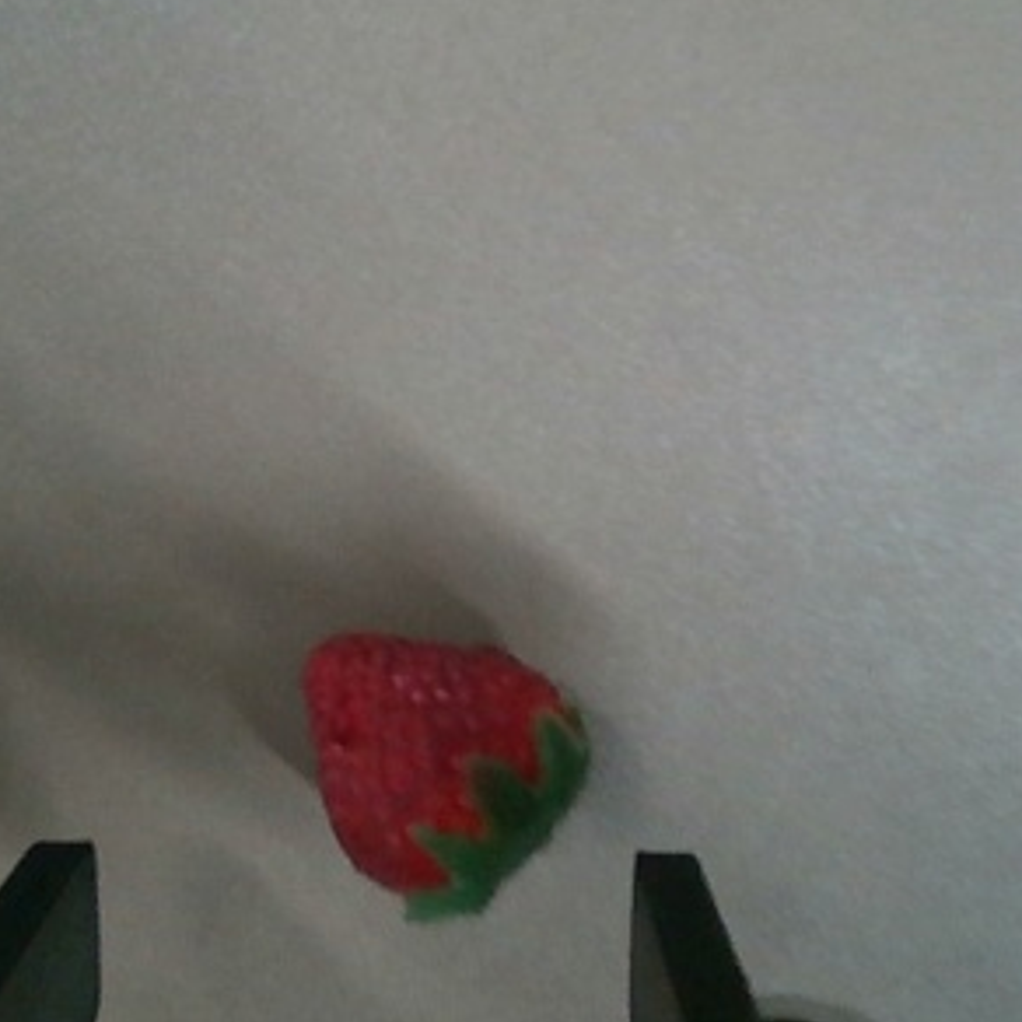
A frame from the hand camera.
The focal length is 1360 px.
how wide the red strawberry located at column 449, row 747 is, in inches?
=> 1.2
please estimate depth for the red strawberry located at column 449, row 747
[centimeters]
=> 15.5
